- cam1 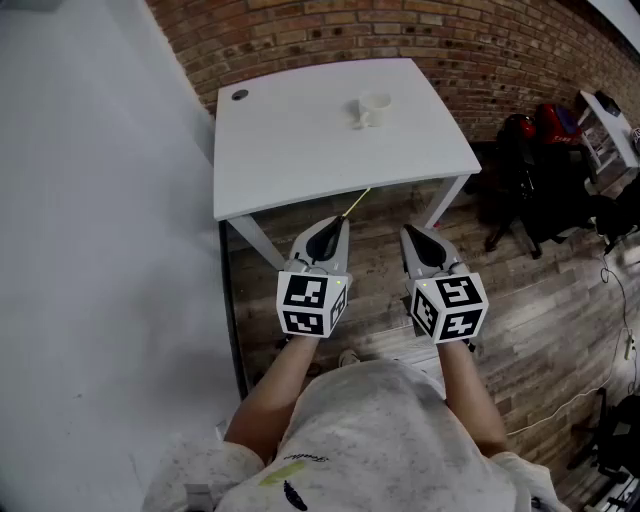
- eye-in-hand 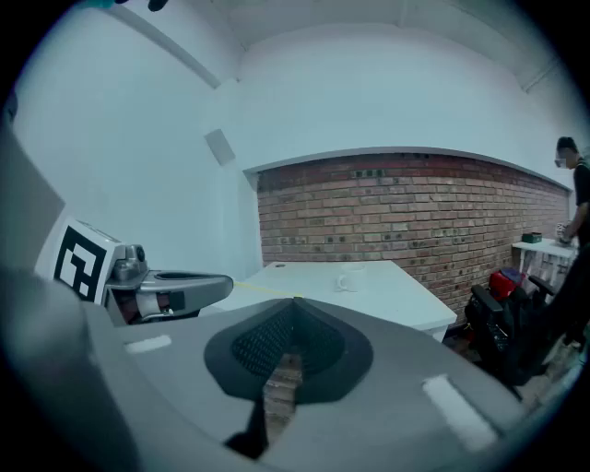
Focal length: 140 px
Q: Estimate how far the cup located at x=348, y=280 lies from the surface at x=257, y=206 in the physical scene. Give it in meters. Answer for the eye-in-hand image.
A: approx. 0.82m
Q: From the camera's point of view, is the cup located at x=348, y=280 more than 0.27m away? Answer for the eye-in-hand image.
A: yes
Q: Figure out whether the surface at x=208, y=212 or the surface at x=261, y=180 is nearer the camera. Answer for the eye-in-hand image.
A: the surface at x=208, y=212
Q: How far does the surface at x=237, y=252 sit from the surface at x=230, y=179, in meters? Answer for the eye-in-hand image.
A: approx. 0.49m
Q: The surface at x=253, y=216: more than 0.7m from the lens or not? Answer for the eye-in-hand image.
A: yes
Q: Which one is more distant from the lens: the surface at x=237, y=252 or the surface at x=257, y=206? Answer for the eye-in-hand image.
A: the surface at x=257, y=206
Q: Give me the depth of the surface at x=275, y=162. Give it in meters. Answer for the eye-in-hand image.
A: approx. 0.82m
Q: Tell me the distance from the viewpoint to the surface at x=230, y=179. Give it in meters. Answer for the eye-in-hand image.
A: approx. 0.85m
